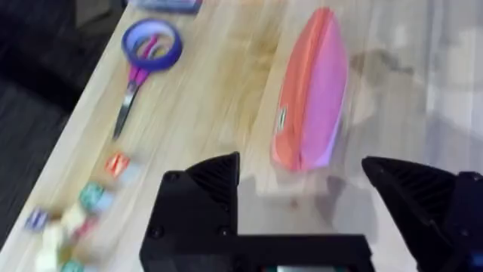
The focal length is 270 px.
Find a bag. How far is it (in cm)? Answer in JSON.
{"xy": [310, 91], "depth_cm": 32.2}
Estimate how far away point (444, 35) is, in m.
0.42
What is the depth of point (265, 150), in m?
0.40
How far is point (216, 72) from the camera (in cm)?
45.6
